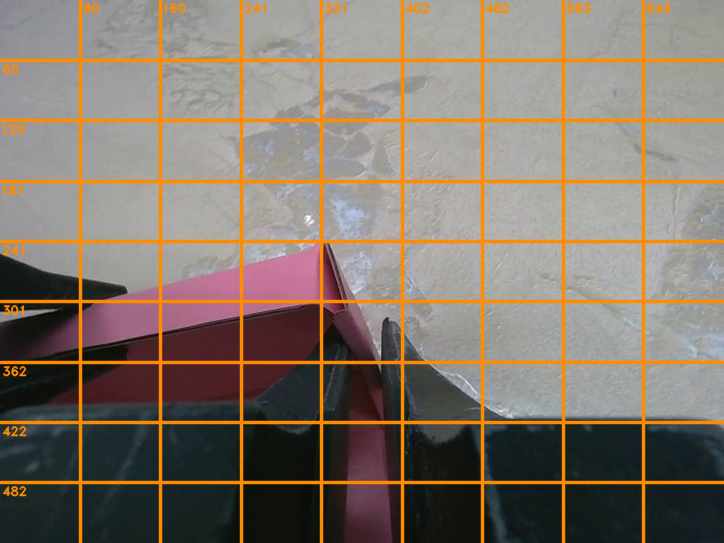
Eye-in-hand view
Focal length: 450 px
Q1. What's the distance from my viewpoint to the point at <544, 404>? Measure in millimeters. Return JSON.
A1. {"answer_mm": 164}

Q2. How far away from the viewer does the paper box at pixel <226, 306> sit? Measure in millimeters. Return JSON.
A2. {"answer_mm": 112}

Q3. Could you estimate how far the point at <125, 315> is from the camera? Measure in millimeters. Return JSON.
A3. {"answer_mm": 122}

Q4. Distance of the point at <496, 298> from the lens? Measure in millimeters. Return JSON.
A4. {"answer_mm": 186}

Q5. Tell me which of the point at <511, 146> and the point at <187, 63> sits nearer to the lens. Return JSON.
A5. {"answer": "point at <511, 146>"}

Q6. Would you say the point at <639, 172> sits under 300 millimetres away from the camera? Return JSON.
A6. {"answer": true}

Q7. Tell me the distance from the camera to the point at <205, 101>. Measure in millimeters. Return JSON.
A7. {"answer_mm": 281}

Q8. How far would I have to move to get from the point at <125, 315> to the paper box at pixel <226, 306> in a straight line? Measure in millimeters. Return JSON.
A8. {"answer_mm": 33}

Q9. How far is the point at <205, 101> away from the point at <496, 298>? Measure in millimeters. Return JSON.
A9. {"answer_mm": 220}

